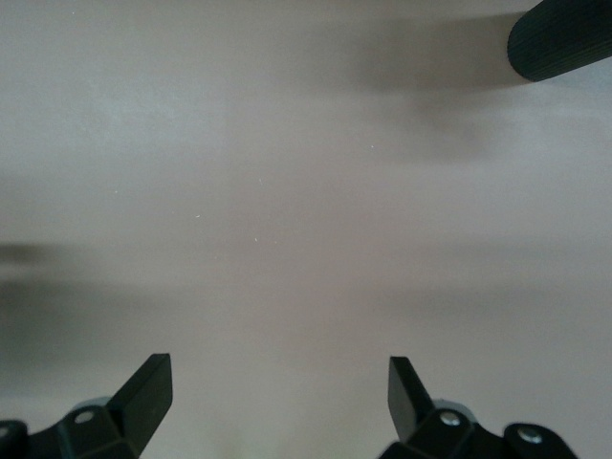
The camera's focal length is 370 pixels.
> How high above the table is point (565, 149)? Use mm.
around 0 mm
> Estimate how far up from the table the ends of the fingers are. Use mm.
around 411 mm
